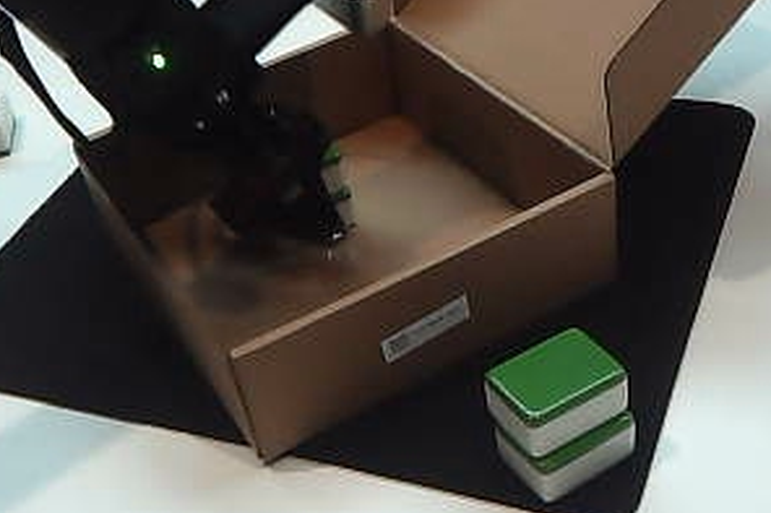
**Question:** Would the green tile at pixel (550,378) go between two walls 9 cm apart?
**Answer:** yes

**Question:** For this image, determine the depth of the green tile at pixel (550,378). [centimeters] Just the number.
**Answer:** 44.0

